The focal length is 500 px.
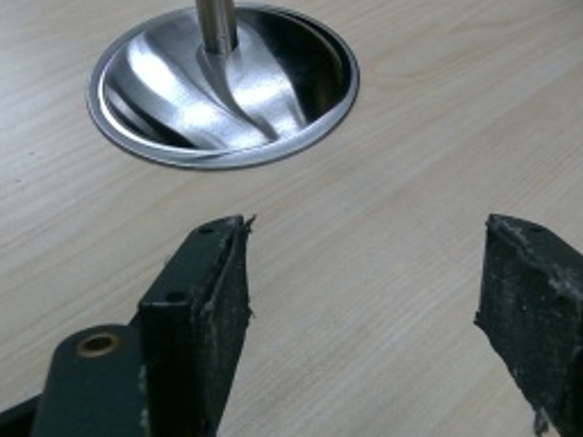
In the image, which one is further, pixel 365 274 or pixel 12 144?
pixel 12 144

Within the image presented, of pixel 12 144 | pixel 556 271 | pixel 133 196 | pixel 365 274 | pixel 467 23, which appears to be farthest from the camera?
pixel 467 23

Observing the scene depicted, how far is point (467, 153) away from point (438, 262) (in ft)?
0.22

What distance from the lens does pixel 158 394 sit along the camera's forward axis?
0.241 ft

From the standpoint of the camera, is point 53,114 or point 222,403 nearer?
point 222,403

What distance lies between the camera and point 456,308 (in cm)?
18.1

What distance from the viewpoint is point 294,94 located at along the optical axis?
253mm

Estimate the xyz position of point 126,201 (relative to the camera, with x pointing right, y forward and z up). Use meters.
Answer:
(-0.070, 0.217, 0.007)

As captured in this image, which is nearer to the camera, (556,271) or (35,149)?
(556,271)

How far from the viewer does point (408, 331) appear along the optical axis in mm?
176

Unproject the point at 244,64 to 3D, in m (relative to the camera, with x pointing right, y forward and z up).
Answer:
(-0.024, 0.265, 0.082)

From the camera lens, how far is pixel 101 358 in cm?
6.7

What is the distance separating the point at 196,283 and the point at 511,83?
251mm

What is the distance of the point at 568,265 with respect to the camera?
7.7 cm

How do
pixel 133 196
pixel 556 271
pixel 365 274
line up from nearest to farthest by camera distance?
pixel 556 271
pixel 365 274
pixel 133 196

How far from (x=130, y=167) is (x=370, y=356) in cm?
13.6

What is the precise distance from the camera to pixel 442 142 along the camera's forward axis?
238 mm

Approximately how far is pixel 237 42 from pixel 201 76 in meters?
0.03

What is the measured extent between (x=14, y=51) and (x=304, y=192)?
0.639 ft

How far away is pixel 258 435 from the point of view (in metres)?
0.16

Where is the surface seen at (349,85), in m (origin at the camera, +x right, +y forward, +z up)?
(0.031, 0.259, 0.070)

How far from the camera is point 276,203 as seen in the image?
0.21 m

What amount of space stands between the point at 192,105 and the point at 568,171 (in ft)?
0.60
